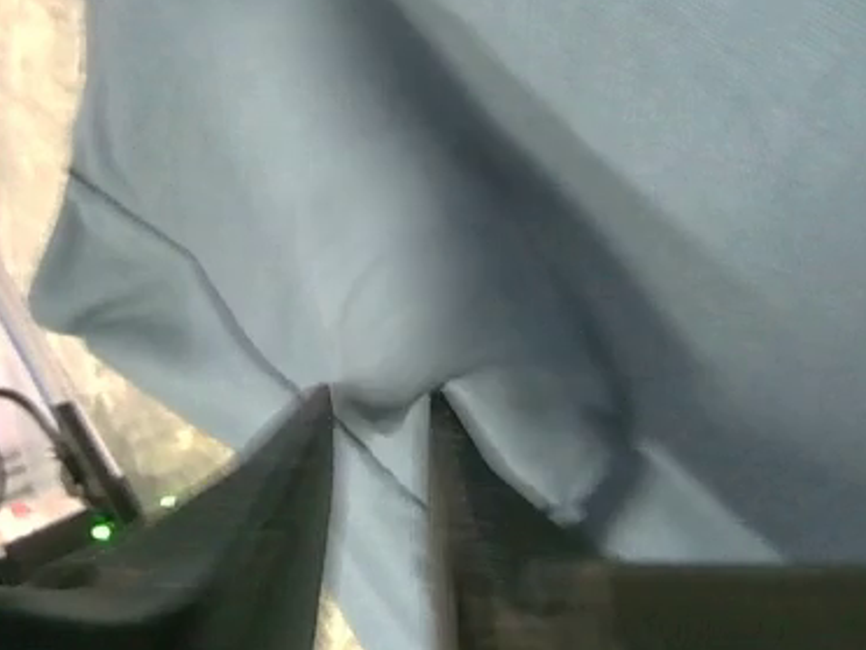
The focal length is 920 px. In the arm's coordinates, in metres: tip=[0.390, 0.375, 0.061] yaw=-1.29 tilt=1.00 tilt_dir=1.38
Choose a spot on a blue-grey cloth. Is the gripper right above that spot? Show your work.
Blue-grey cloth: pixel (659, 99)
Going straight down, the gripper lands at: (494, 361)
Offset right in the picture ≈ 0.018 m
Offset up in the picture ≈ 0.048 m
Picture right, in the arm's axes = (cos(yaw), sin(yaw)) = (cos(-1.29), sin(-1.29)) = (0.277, -0.961)
Picture up, in the arm's axes = (-sin(yaw), cos(yaw)) = (0.961, 0.277)
Move = offset right × picture right + offset up × picture up = 0.018 × (0.277, -0.961) + 0.048 × (0.961, 0.277) = (0.051, -0.004) m
Target = tip + move = (0.390, 0.375) + (0.051, -0.004) = (0.441, 0.371) m
Length of the move = √(0.051² + (-0.004)²) = 0.051 m
Lined up (within 0.02 m)? 0.051 ≥ 0.02, so no
